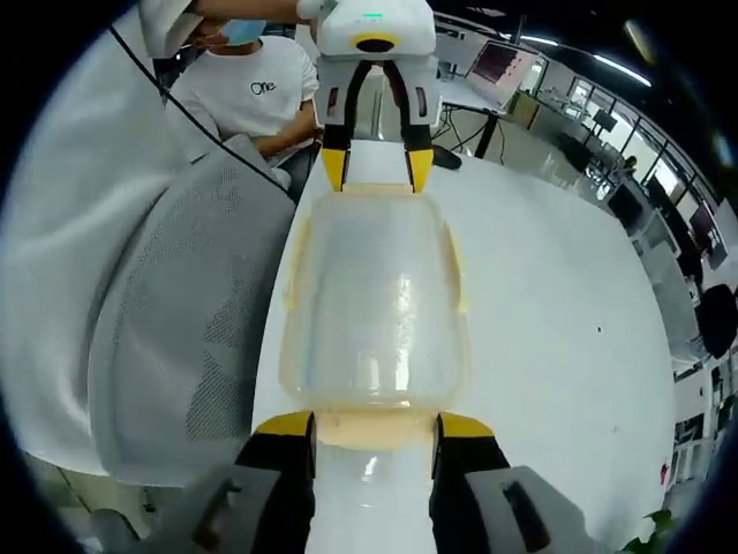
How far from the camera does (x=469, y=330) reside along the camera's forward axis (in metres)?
0.303

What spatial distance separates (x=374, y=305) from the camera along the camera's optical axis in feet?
0.588

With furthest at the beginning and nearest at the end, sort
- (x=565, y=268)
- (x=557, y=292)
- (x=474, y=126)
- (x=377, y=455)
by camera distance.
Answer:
(x=474, y=126) > (x=565, y=268) > (x=557, y=292) > (x=377, y=455)

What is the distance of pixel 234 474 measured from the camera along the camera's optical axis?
0.155ft

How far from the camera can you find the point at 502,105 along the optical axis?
425 mm

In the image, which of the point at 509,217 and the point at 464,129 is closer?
the point at 509,217

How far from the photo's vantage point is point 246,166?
30.3cm

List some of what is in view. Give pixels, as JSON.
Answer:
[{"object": "white shirt", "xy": [254, 82]}, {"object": "grey mesh chair", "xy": [185, 312]}, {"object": "container", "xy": [376, 299]}]

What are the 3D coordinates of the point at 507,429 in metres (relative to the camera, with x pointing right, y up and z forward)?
(0.177, -0.175, 0.239)

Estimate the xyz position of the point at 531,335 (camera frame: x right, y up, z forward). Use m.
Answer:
(0.243, -0.063, 0.306)

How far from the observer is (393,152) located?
504 millimetres

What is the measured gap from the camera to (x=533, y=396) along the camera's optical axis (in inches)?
10.26

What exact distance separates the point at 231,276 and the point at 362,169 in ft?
1.114

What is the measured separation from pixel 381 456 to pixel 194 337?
0.788ft

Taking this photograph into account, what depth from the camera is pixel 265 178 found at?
0.342 meters

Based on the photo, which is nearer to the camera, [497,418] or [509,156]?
[497,418]

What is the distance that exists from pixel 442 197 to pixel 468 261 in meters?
0.153

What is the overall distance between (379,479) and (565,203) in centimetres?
80.7
